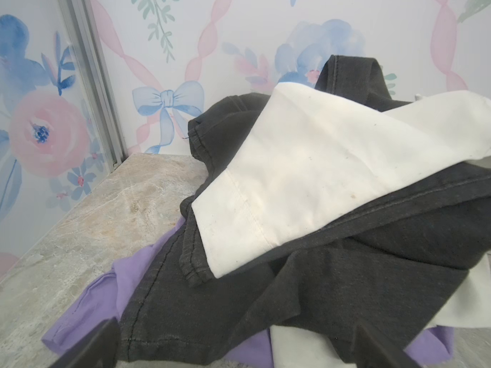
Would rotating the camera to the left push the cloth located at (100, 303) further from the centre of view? No.
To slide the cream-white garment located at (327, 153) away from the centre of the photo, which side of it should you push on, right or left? Left.
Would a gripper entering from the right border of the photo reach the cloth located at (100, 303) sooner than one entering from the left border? No.
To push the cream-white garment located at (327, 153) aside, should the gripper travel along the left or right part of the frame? Right.
